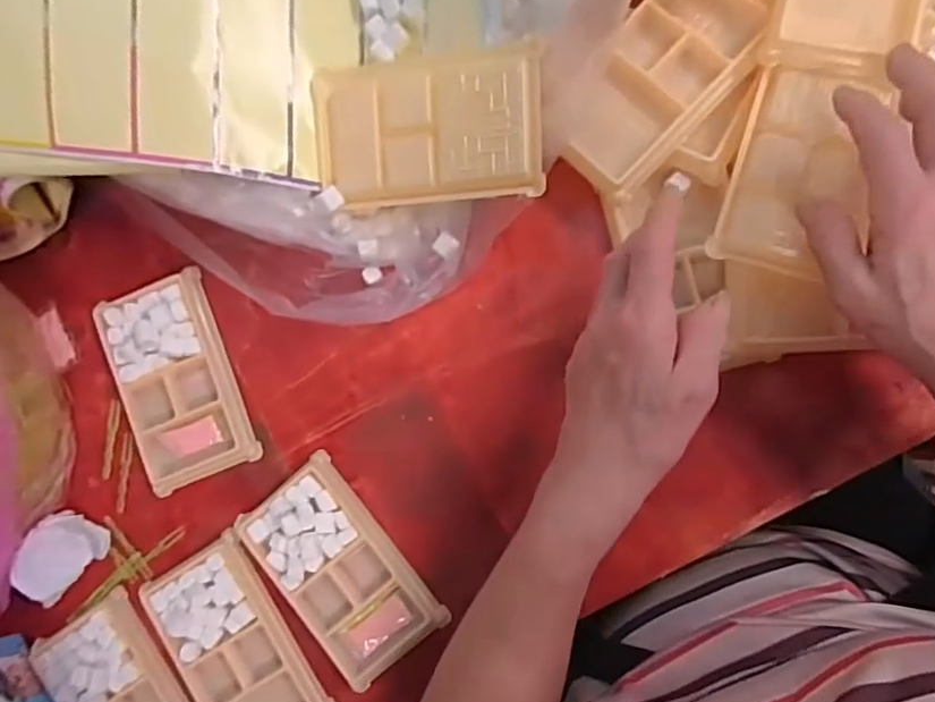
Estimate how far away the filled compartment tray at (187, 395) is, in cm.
43.7
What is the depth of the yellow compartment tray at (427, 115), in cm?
37.0
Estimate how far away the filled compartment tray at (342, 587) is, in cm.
41.9
